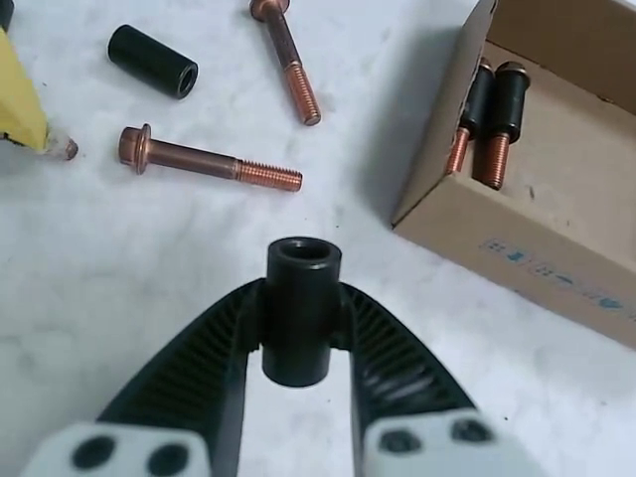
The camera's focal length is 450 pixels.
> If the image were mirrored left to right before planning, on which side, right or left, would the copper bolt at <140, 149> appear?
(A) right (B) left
A
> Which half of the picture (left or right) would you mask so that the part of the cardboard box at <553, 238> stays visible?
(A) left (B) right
A
